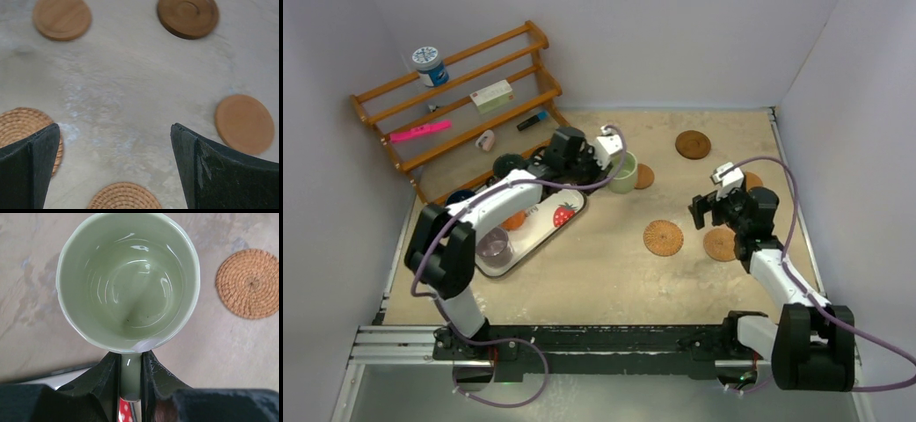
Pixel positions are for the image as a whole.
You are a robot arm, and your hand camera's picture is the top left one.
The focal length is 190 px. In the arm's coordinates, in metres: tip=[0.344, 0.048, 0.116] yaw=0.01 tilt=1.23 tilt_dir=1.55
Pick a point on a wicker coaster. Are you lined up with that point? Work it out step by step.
Wicker coaster: pixel (16, 130)
Spot straight below the gripper: (109, 145)
Offset right in the image ≈ -0.119 m
Offset up in the image ≈ 0.015 m
Image right, in the arm's axes = (cos(yaw), sin(yaw)) = (cos(0.01), sin(0.01)) = (1.000, 0.010)
Image up, in the arm's axes = (-sin(yaw), cos(yaw)) = (-0.010, 1.000)
Move = offset right × image right + offset up × image up = -0.119 × (1.000, 0.010) + 0.015 × (-0.010, 1.000) = (-0.119, 0.014) m
Goal = tip + move = (0.344, 0.048) + (-0.119, 0.014) = (0.225, 0.062) m
Length of the move = √((-0.119)² + 0.014²) = 0.120 m
Lined up (within 0.02 m)? 0.120 ≥ 0.02, so no
